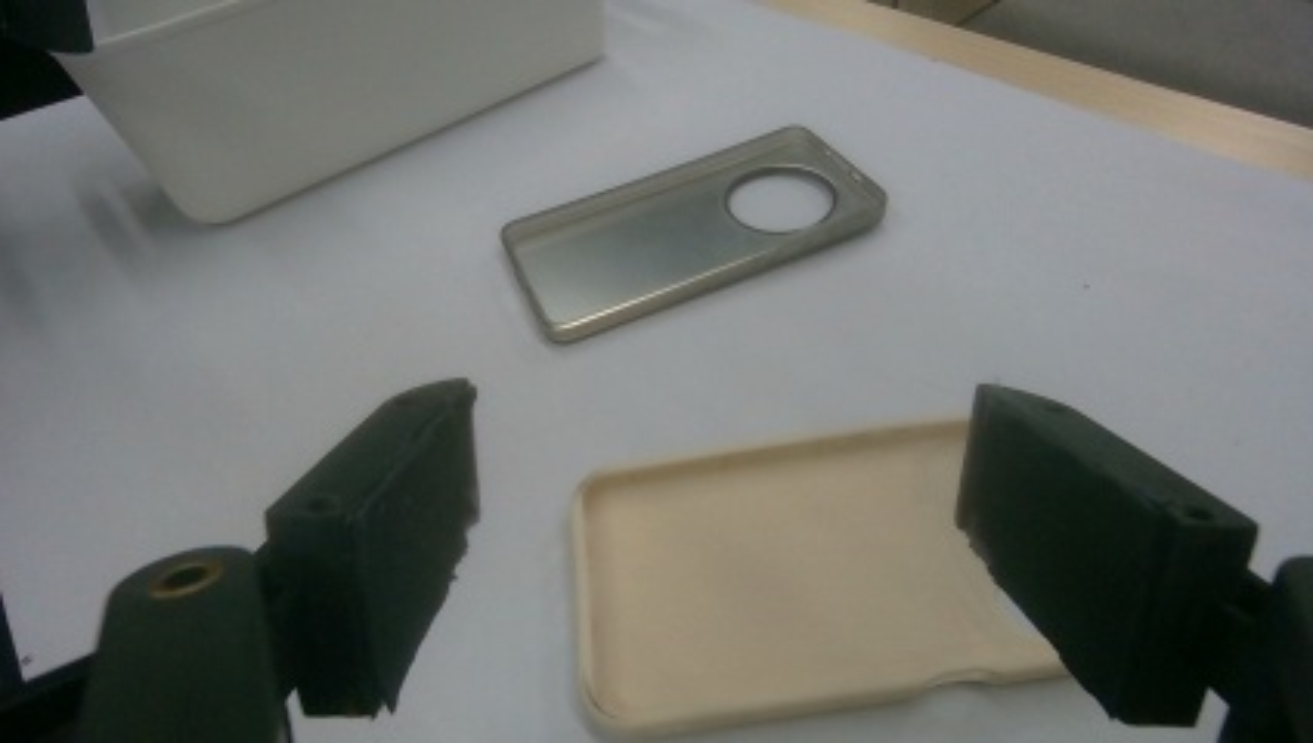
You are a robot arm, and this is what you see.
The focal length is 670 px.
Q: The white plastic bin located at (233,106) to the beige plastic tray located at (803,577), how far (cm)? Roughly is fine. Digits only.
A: 32
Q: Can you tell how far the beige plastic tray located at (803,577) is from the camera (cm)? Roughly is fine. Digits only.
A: 20
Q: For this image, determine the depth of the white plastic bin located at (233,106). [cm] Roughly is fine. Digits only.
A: 31
